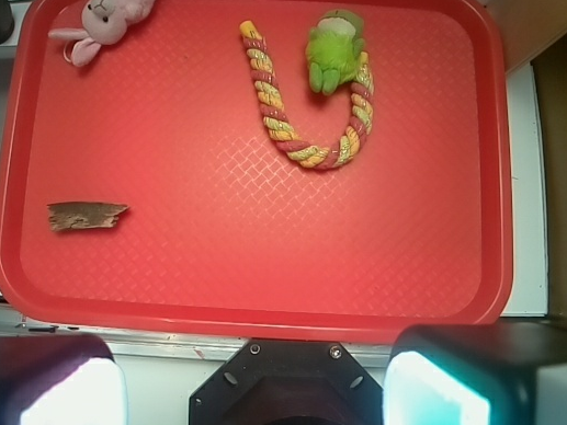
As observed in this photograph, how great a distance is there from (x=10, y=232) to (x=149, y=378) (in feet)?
0.554

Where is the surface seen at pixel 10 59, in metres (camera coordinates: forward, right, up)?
(0.300, -0.251, 0.144)

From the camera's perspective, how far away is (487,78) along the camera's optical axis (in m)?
0.322

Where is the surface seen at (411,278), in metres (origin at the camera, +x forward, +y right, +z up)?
(0.302, 0.104, -0.054)

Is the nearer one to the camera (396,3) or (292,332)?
(292,332)

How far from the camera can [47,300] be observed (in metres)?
0.269

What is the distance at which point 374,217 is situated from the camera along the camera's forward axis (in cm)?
30.5

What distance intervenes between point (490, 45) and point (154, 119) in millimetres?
298

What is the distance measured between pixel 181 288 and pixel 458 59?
0.311m

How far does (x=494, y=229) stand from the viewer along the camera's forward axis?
305 mm

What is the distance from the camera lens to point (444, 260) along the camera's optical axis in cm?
30.6

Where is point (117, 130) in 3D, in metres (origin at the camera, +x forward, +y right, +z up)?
(0.295, -0.140, 0.070)

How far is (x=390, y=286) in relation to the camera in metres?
0.299

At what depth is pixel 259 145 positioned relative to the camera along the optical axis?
304mm

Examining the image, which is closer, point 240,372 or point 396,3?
point 240,372

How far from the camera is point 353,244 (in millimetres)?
301

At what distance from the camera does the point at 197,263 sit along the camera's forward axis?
0.943 ft

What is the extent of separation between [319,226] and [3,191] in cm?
26.4

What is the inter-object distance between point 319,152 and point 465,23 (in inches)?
7.22

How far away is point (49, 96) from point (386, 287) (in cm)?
33.0
